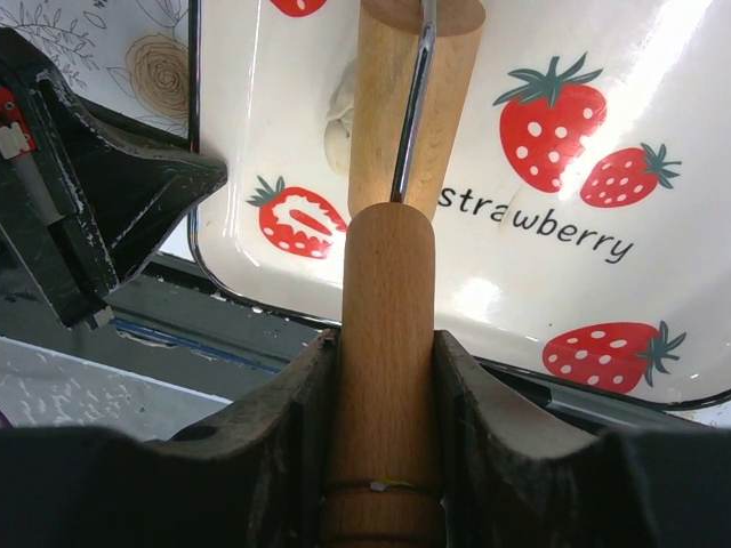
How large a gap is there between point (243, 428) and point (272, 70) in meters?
0.182

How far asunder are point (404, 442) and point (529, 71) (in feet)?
0.542

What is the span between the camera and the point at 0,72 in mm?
131

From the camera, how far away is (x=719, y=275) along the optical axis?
26.1 centimetres

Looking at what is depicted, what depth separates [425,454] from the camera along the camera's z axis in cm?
11.4

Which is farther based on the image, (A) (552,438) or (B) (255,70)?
(B) (255,70)

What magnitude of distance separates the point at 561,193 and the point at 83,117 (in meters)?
0.203

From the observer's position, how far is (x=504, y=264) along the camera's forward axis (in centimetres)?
27.7

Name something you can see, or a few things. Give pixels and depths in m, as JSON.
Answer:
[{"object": "tan wooden roller", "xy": [399, 101], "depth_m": 0.168}]

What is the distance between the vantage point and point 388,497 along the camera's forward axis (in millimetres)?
106

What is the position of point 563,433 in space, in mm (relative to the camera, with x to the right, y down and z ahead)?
(29, 24, 71)

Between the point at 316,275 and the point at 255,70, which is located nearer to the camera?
the point at 255,70

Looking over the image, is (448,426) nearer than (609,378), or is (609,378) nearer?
(448,426)

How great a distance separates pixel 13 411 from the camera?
47.6 centimetres

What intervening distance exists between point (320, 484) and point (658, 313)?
0.251 meters

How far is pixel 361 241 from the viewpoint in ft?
0.490

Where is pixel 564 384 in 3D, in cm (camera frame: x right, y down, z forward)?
(13.8, 7.6, 33.5)

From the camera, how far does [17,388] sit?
1.457 ft
